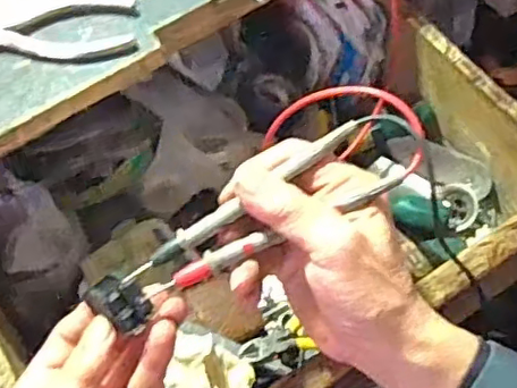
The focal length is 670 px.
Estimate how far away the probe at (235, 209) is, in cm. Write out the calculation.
Edges: (124, 281), (368, 120)
Physical size: about 15.3 cm
Size in the image = sqrt((368 - 124)^2 + (281 - 120)^2) = 292 px
Distance = focal length * physical size / size in the image = 670 * 15.3 / 292 = 35.1 cm
